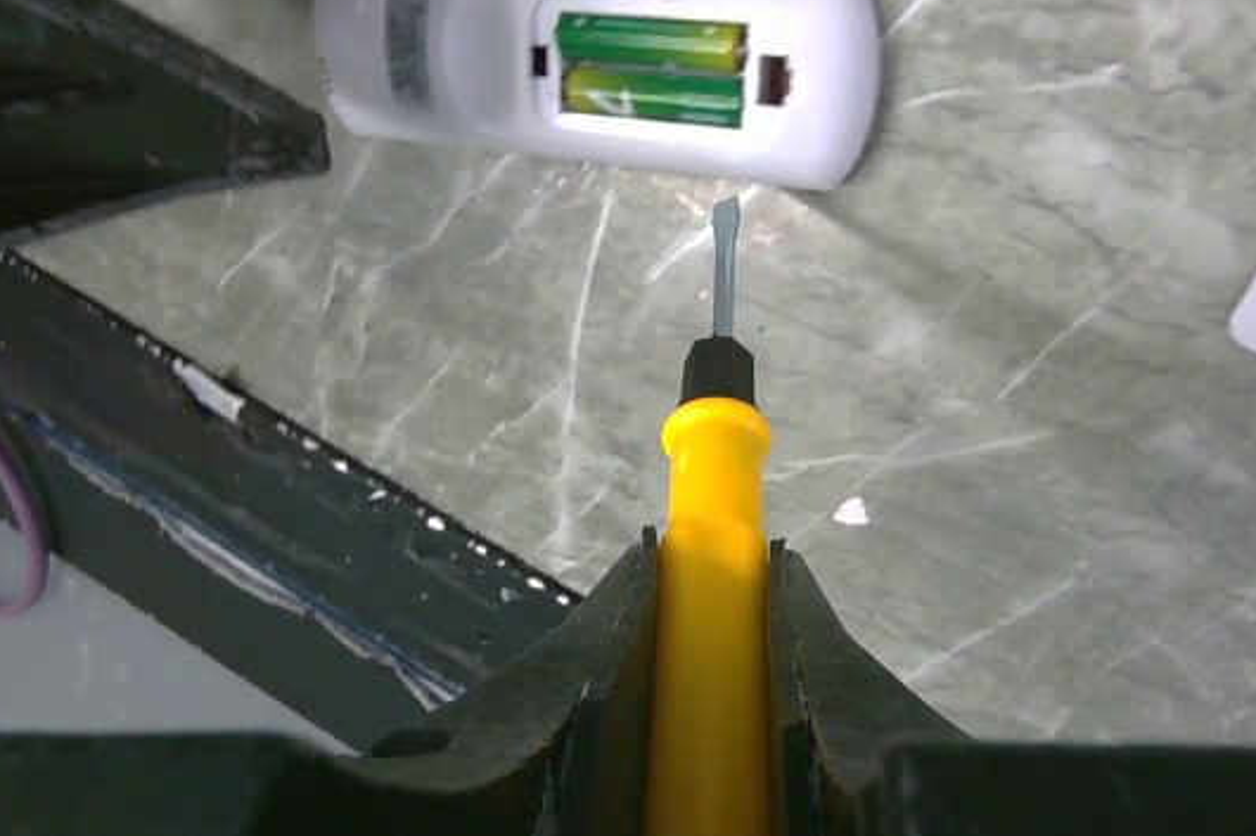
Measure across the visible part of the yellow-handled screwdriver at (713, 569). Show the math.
True span ≈ 1.5 cm
Edge pixels: (658, 569), (765, 569)
Span in the image = 765 - 658 = 107 px
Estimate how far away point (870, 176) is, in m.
0.215
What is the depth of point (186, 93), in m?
0.164
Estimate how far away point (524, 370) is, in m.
0.268
